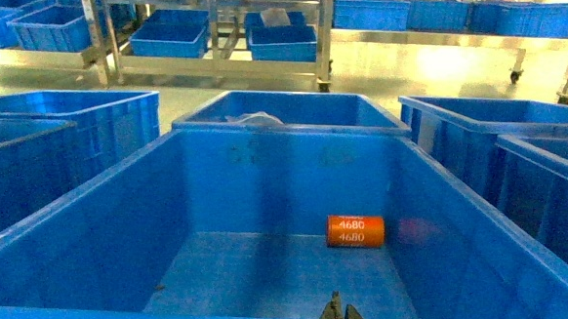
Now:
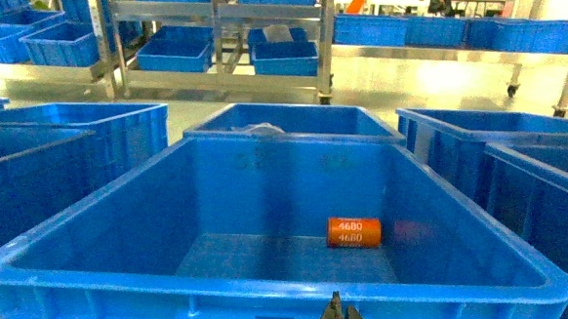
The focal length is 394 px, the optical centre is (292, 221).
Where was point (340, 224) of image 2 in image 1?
[340, 223]
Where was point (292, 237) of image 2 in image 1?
[289, 236]
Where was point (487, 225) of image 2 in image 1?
[512, 236]
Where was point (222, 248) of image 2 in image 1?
[214, 248]
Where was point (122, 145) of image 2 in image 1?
[109, 137]
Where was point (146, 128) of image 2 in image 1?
[136, 117]
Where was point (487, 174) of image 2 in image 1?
[498, 168]
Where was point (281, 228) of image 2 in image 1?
[278, 226]
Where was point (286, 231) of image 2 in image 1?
[283, 229]
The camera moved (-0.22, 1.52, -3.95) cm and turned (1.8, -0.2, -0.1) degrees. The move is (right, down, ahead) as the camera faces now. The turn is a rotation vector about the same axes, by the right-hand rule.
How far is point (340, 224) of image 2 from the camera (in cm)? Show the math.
Same point in image 1: (340, 223)
Lens distortion: small
With the camera's turn undone = (340, 223) rotated by (-1.8, 0.2, 0.1) degrees = (341, 235)
Shift in y = 235 - 224 = 11 px
Pixels from centre = 235 - 221 = 14 px
Depth = (focal length * move down - pixels from centre * move ahead) / shift = (394 * 1.52 - 14 * (-3.95)) / 11 = (598.88 - (-55.3)) / 11 = 654.18 / 11 = 59.5 cm
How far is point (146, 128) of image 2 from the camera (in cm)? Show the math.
Same point in image 1: (136, 117)
Lens distortion: small
With the camera's turn undone = (136, 117) rotated by (-1.8, 0.2, 0.1) degrees = (139, 130)
Shift in x = 139 - 146 = -7 px, too small to triangulate
Depth by eye ≈ 90.3 cm
